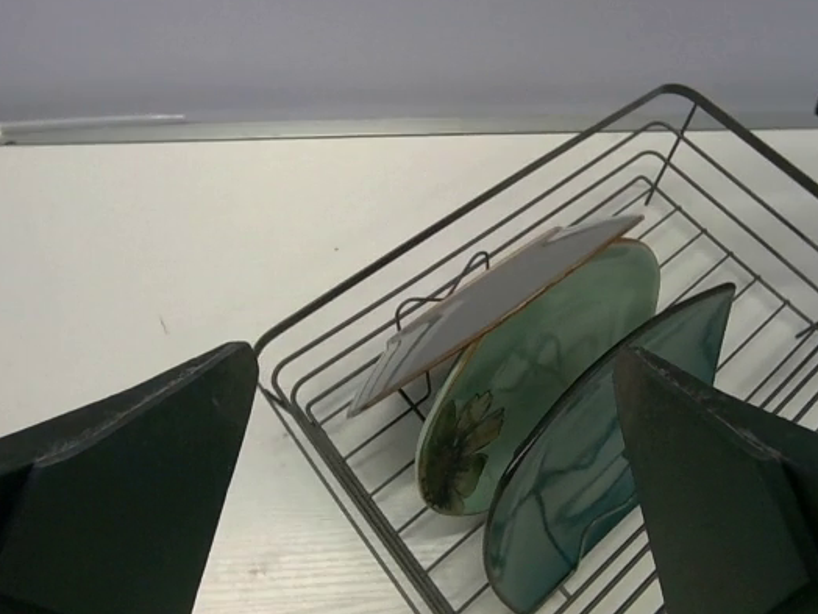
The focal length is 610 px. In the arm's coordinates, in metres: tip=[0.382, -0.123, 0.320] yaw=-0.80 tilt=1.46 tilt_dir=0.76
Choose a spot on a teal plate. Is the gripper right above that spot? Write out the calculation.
Teal plate: pixel (511, 377)
Where the gripper would land: (405, 558)
Offset right in the image ≈ 0.054 m
Offset up in the image ≈ 0.081 m
Image right, in the arm's axes = (cos(yaw), sin(yaw)) = (cos(-0.80), sin(-0.80)) = (0.697, -0.717)
Image up, in the arm's axes = (-sin(yaw), cos(yaw)) = (0.717, 0.697)
Move = offset right * image right + offset up * image up = 0.054 * (0.697, -0.717) + 0.081 * (0.717, 0.697) = (0.096, 0.018) m
New position = tip + move = (0.382, -0.123) + (0.096, 0.018) = (0.478, -0.105) m
Distance to move = sqrt(0.096^2 + 0.018^2) = 0.098 m
Lined up (within 0.02 m)? 0.098 >= 0.02, so no
